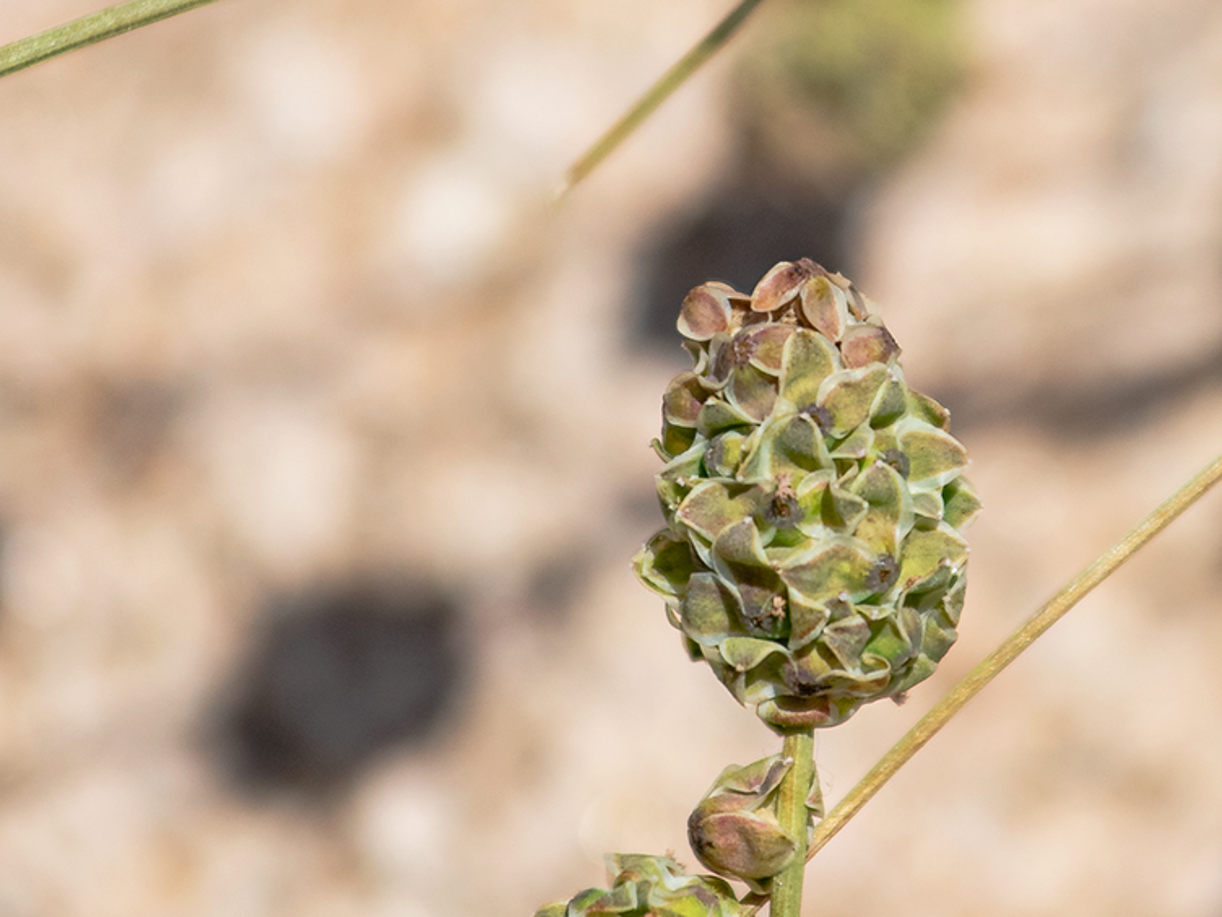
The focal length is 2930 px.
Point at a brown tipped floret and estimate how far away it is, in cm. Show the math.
Position in the image: (808, 503)
Opposite edges: (772, 270), (836, 725)
Span in pixels = sqrt((836 - 772)^2 + (725 - 270)^2) = 459 px
True span: about 1.4 cm
Distance = focal length * true span / span in pixels = 2930 * 1.4 / 459 = 8.9 cm
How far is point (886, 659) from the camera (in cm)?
9.2
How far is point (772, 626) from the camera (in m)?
0.092
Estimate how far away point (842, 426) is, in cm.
9.2
